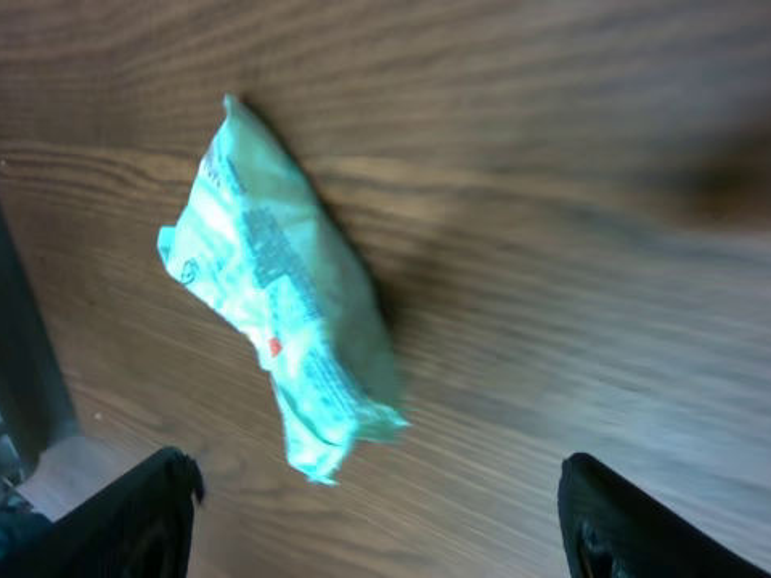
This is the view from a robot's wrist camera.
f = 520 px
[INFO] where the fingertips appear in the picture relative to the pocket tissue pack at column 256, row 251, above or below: below
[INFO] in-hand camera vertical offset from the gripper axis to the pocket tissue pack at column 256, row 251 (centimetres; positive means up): +1.6
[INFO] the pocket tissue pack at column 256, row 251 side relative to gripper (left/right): left
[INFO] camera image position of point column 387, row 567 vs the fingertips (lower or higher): lower
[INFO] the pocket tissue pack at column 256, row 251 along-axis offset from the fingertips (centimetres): 7.5
